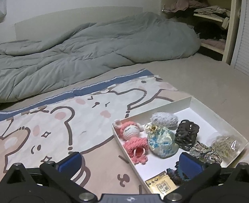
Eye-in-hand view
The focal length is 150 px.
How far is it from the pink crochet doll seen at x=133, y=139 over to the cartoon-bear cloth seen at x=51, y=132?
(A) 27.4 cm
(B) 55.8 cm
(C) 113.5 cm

A

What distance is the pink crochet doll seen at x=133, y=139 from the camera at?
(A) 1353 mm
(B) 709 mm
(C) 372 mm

C

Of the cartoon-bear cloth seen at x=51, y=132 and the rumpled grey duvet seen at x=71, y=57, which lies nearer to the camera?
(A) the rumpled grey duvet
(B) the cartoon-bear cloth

B

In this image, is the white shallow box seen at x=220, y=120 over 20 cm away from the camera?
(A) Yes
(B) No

A

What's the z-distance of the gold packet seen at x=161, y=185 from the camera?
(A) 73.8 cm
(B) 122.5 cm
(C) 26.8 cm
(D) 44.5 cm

C

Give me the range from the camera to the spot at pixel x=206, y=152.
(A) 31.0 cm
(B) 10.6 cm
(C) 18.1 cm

A

